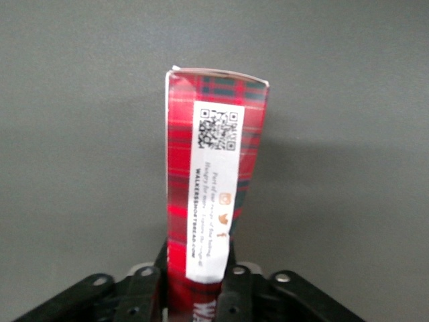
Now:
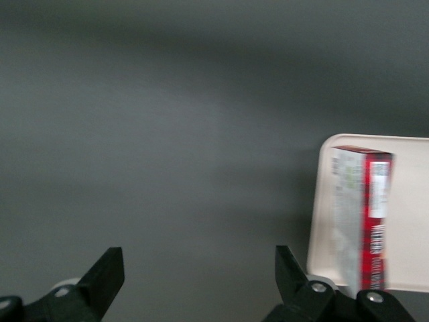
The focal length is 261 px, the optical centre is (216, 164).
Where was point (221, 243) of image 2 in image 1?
[387, 270]
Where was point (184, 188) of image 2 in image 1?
[316, 164]
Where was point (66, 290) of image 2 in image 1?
on the gripper
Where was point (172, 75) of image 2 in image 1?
out of view
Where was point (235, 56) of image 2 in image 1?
out of view
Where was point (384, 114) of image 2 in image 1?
out of view
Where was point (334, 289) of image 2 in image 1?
on the gripper
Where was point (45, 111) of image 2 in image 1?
out of view
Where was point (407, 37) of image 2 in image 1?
out of view
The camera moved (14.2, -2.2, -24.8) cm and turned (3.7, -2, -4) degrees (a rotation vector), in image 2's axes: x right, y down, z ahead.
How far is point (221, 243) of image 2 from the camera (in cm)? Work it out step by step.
In image 1: (387, 270)
Lens distortion: small
With the camera's turn undone = (387, 270) rotated by (-3.7, 2, 4) degrees = (397, 306)
Parallax in x = 397 - 221 = 176 px
Pixels from centre = 397 - 216 = 181 px
Depth = (focal length * move right - pixels from centre * move ahead) / parallax = (261 * 14.2 - 181 * (-24.8)) / 176 = (3706.2 - (-4488.8)) / 176 = 8195 / 176 = 46.6 cm
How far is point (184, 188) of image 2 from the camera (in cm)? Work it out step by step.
In image 1: (316, 164)
Lens distortion: small
With the camera's turn undone = (316, 164) rotated by (-3.7, 2, 4) degrees = (326, 188)
Parallax in x = 326 - 184 = 142 px
Pixels from centre = 326 - 216 = 110 px
Depth = (focal length * move right - pixels from centre * move ahead) / parallax = (261 * 14.2 - 110 * (-24.8)) / 142 = (3706.2 - (-2728)) / 142 = 6434.2 / 142 = 45.3 cm
